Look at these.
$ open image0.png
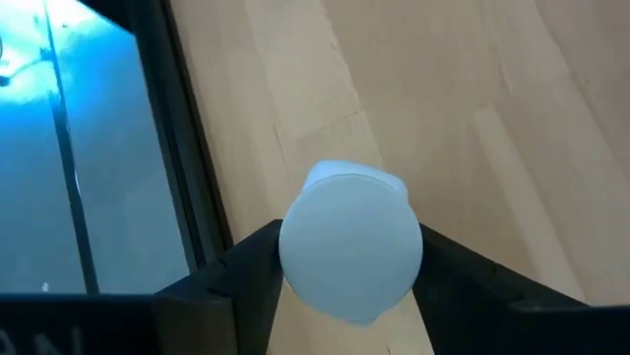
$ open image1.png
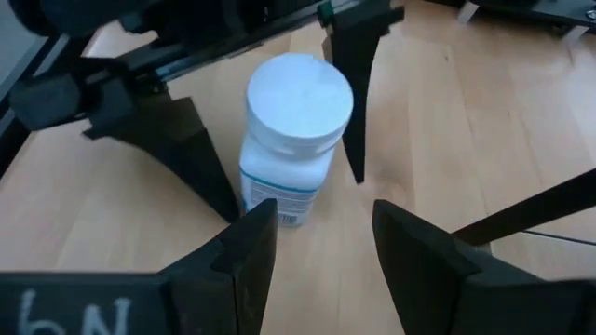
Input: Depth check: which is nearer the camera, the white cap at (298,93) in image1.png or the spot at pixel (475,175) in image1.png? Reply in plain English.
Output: The white cap at (298,93) in image1.png is in front.
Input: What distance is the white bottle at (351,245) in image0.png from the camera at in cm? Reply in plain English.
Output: 8.8 cm.
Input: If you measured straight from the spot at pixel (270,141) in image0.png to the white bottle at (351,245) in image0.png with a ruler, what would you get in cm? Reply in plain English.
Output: 11.1 cm or so.
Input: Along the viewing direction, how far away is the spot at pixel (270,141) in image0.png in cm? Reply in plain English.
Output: Roughly 18.4 cm from the viewpoint.
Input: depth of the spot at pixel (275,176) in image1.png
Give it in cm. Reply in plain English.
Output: It's roughly 12.4 cm from the lens.
